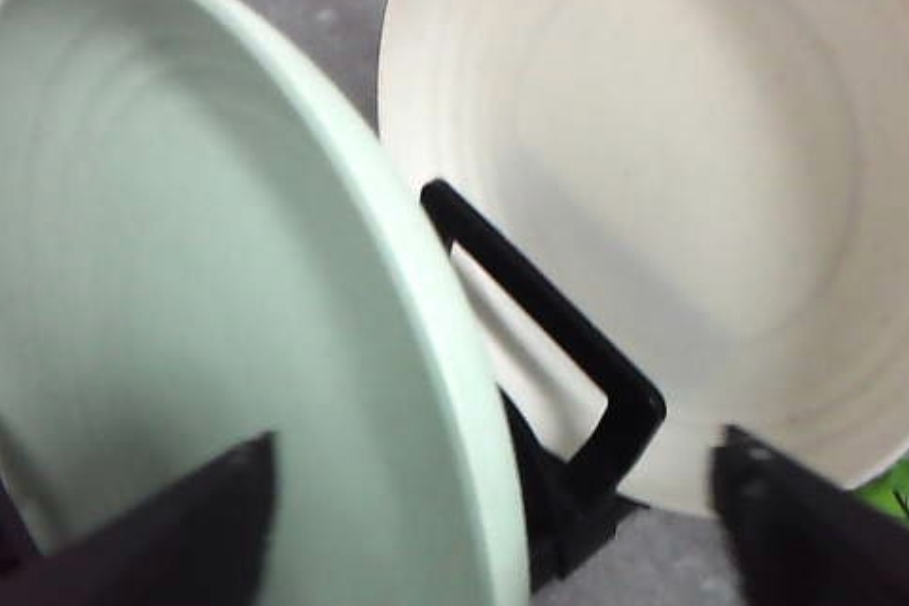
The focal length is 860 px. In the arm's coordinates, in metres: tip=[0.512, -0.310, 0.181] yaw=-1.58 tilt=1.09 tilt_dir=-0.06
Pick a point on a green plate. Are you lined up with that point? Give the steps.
Green plate: at (203, 264)
Going straight down, the gripper lands at: (495, 457)
Error right in the picture ≈ -0.064 m
Error up in the picture ≈ 0.064 m
Picture right, in the arm's axes = (cos(yaw), sin(yaw)) = (cos(-1.58), sin(-1.58)) = (-0.009, -1.000)
Picture up, in the arm's axes = (-sin(yaw), cos(yaw)) = (1.000, -0.009)
Move = error right × picture right + error up × picture up = -0.064 × (-0.009, -1.000) + 0.064 × (1.000, -0.009) = (0.065, 0.063) m
Target = tip + move = (0.512, -0.310) + (0.065, 0.063) = (0.577, -0.247) m
Distance to move = √(0.065² + 0.063²) = 0.091 m
Lined up (within 0.02 m)? 0.091 ≥ 0.02, so no
